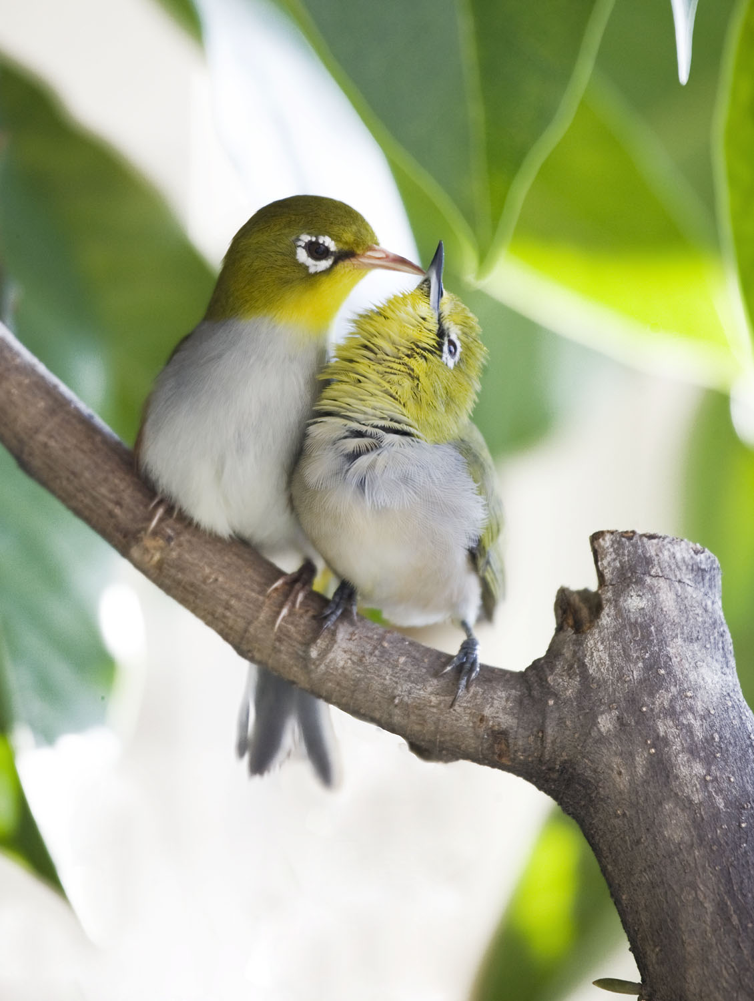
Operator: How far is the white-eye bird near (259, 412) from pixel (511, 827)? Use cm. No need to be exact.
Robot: 13 cm.
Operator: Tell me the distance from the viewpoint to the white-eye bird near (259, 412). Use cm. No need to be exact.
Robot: 23 cm.
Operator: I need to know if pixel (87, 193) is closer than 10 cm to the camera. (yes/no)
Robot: No.
